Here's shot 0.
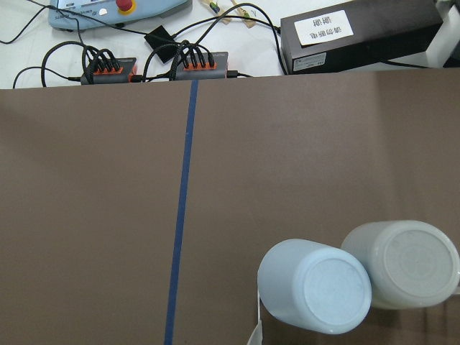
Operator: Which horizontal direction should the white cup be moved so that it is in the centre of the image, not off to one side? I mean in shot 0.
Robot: Left
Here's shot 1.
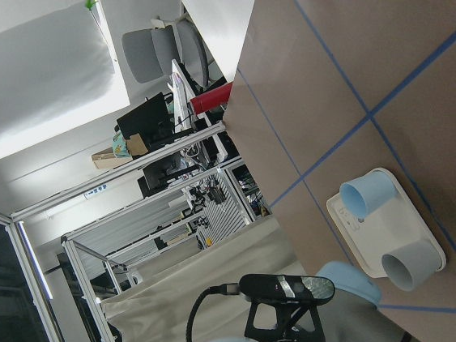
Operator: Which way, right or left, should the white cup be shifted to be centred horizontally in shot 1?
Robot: Left
